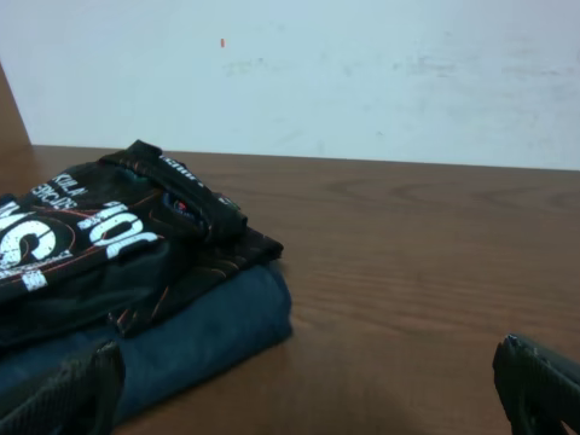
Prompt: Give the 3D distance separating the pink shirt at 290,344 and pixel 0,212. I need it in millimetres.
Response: The camera can't see the pink shirt from here.

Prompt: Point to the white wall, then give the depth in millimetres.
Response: 406,73, 531 mm

